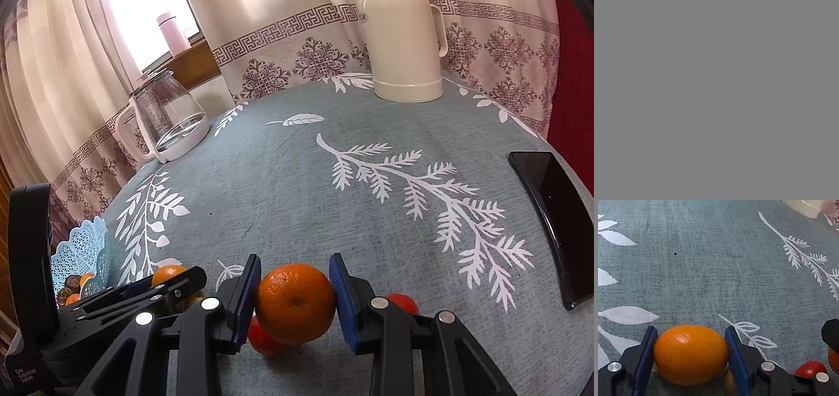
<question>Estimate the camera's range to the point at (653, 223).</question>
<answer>18.7 centimeters.</answer>
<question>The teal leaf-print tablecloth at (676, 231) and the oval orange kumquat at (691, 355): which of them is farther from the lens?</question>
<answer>The teal leaf-print tablecloth.</answer>
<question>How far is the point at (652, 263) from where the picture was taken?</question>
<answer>15.8 centimeters.</answer>
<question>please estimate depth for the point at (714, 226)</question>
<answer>21.4 centimeters.</answer>
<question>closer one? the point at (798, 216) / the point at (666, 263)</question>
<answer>The point at (666, 263).</answer>
